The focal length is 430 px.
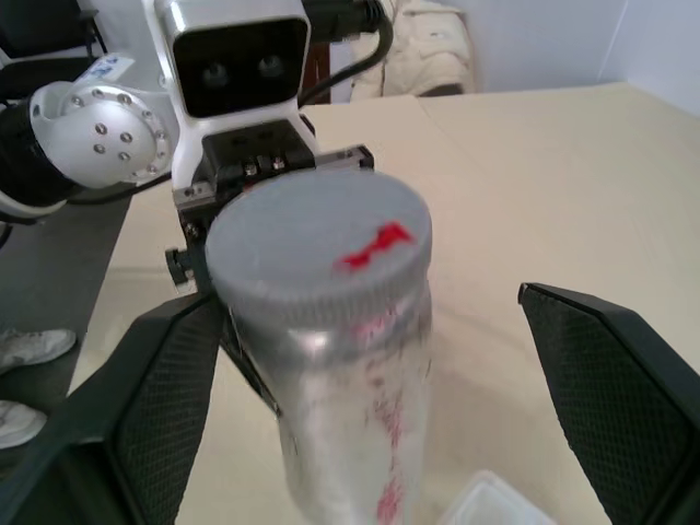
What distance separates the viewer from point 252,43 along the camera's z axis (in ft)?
0.42

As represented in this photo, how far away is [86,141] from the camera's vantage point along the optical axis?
225 mm

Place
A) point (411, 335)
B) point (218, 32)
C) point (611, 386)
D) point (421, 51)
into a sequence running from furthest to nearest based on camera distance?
point (421, 51) → point (218, 32) → point (411, 335) → point (611, 386)

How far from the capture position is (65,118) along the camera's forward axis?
220 mm

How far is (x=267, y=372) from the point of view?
0.10 m

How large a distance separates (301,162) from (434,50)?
3.501ft

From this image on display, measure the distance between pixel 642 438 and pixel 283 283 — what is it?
0.204 feet

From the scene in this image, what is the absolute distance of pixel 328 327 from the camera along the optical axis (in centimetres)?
8.2

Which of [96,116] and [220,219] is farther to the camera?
[96,116]

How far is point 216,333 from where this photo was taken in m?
0.09

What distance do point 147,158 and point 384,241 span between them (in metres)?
0.20

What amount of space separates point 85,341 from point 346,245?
1.001 ft

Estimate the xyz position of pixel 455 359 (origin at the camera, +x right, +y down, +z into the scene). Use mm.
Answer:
(80, 69, 302)

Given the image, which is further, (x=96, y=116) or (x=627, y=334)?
(x=96, y=116)

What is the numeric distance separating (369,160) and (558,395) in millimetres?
115

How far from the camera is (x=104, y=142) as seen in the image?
0.23 metres

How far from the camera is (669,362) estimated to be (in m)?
0.07

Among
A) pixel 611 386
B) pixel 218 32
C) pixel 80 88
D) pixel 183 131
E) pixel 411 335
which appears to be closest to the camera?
pixel 611 386

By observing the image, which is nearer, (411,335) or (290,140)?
(411,335)

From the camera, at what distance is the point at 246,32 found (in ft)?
0.41

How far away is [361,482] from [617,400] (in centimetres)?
7.3

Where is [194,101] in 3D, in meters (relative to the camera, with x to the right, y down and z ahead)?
(-0.049, -0.053, 0.141)

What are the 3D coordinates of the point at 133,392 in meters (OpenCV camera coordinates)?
(-0.029, 0.019, 0.061)
